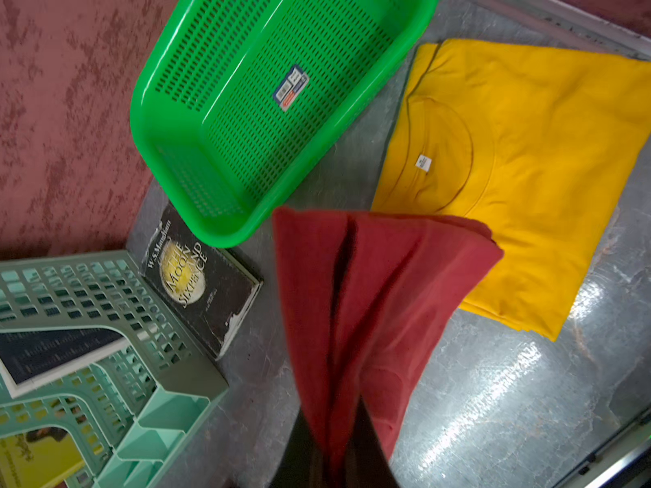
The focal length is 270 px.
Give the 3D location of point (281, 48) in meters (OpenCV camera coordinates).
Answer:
(-0.065, -0.270, 0.403)

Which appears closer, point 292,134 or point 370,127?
point 370,127

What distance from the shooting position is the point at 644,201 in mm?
261

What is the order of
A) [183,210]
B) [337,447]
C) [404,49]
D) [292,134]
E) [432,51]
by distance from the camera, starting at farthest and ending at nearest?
[292,134] → [183,210] → [432,51] → [404,49] → [337,447]

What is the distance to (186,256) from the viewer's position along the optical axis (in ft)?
1.529

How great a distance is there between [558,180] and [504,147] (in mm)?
60

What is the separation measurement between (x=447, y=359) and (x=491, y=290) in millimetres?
98

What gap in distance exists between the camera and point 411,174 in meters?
0.335

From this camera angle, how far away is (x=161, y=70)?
14.77 inches

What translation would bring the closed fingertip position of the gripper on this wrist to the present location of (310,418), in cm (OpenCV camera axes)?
(-0.6, -0.9, -2.6)

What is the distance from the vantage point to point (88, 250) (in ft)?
1.761

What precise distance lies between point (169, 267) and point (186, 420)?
241mm

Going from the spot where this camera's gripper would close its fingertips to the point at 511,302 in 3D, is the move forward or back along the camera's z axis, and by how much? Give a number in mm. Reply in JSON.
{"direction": "forward", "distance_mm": 194}

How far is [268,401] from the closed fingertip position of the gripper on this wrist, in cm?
40.1

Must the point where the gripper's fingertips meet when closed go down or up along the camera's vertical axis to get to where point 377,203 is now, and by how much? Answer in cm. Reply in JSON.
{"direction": "up", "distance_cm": 9.9}

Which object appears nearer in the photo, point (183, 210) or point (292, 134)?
point (183, 210)

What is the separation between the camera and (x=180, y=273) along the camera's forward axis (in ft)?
1.557

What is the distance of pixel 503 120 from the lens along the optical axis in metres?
0.293

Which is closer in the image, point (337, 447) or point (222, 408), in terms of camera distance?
point (337, 447)

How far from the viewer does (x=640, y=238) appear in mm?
263

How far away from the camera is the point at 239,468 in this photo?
46.8 cm

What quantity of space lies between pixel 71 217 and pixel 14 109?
0.583 feet

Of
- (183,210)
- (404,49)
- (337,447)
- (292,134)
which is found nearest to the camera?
(337,447)

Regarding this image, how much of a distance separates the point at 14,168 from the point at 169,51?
0.262 m

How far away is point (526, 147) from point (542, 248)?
0.100 m

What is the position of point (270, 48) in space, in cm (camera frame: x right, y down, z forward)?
(-8.2, -27.5, 41.0)

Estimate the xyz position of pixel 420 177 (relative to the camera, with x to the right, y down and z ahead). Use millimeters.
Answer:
(116, -76, 331)
